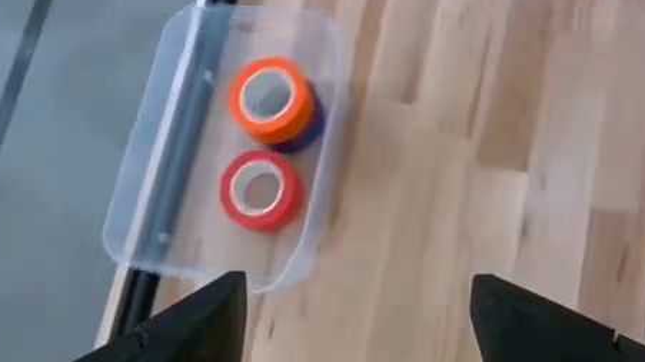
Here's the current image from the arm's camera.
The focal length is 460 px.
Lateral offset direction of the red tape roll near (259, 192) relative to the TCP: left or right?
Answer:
Left
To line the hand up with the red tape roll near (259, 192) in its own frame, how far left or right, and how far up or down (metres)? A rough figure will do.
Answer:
0.06 metres left; 0.05 metres down
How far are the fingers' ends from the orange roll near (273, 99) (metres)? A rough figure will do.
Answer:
0.28 metres
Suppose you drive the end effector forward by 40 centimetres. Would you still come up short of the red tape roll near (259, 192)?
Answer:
No
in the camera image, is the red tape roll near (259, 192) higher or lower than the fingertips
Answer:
Higher
